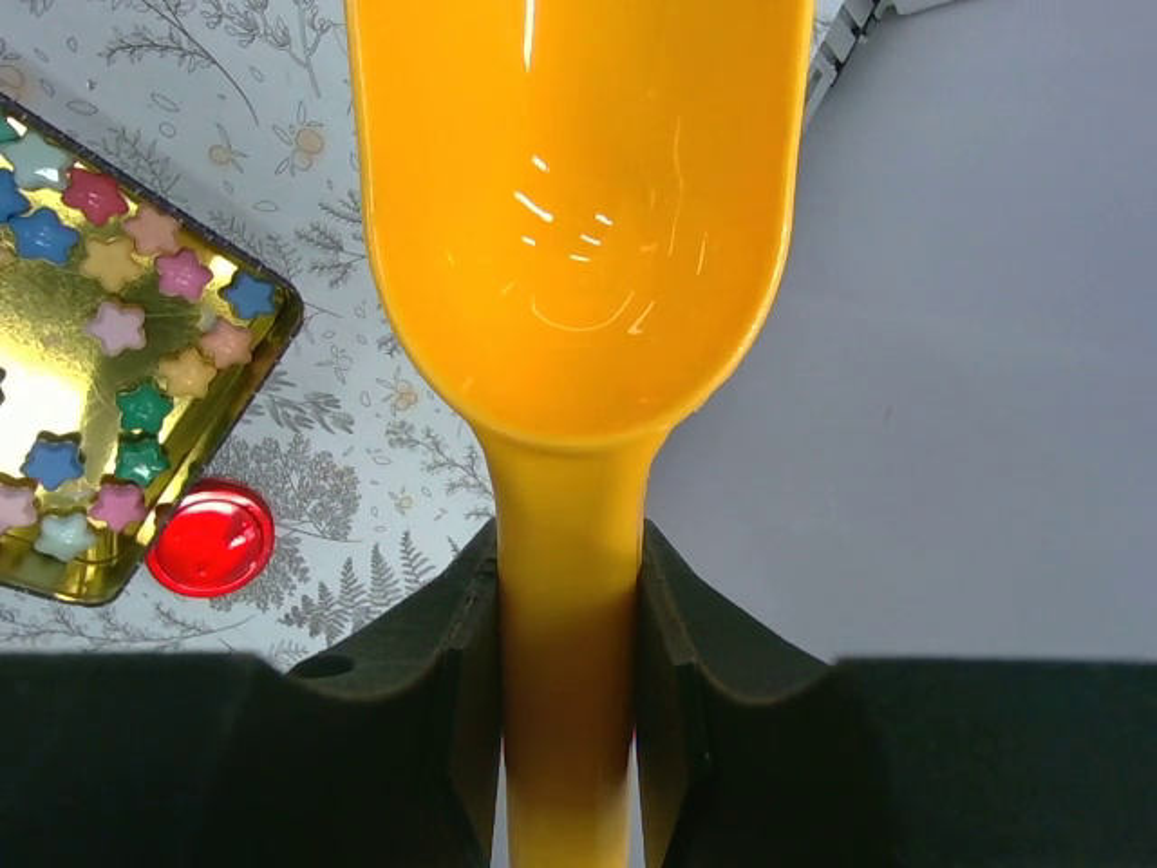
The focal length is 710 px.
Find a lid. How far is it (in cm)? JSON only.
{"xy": [210, 550], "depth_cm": 37.0}
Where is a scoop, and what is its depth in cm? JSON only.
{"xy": [581, 161], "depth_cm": 10.1}
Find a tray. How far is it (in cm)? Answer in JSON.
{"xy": [141, 330], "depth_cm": 32.3}
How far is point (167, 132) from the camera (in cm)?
32.0
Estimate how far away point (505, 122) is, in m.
0.101
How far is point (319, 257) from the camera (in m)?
0.369
